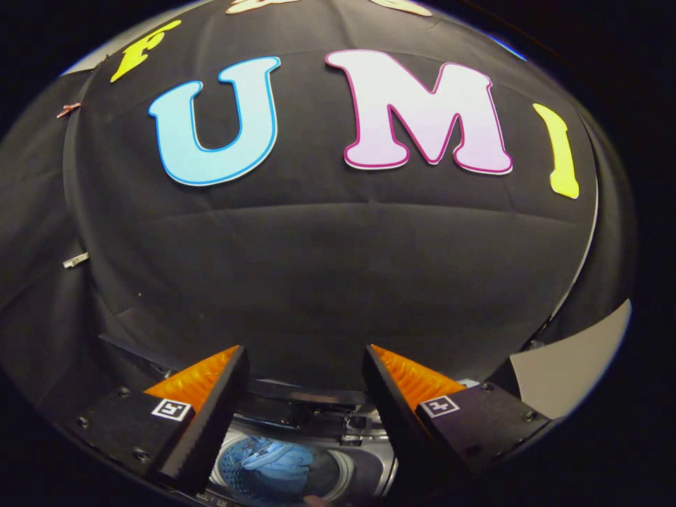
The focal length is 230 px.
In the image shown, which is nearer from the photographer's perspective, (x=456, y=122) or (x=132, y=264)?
(x=456, y=122)

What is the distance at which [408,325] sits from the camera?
54.2cm

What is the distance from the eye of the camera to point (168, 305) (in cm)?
59.3

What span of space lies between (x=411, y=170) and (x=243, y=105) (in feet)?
1.161

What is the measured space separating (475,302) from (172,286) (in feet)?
2.766

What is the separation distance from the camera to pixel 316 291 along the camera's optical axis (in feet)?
1.687

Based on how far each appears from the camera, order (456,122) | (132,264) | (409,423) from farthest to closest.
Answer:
(132,264) → (456,122) → (409,423)

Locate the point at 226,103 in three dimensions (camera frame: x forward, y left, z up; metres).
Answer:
(0.331, 0.210, 0.358)

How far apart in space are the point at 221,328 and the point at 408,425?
0.693 meters

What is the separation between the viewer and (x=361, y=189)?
40.9cm

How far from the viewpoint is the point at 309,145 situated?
1.235ft

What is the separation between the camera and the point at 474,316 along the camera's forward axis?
0.520 m

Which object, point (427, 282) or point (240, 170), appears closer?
point (240, 170)

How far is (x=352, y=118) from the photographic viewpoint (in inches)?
13.71

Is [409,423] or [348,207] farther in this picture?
[348,207]

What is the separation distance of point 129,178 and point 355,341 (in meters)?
0.818

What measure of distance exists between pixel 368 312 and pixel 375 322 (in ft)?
0.146

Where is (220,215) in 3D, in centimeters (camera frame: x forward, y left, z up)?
(44.7, 25.0, 9.7)

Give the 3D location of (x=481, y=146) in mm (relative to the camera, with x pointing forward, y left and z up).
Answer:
(345, -293, 243)

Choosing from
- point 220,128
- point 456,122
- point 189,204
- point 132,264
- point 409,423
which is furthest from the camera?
point 132,264

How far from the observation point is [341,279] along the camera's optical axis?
495 millimetres

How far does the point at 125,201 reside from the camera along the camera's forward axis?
43.0cm

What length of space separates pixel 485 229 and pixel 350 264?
312mm
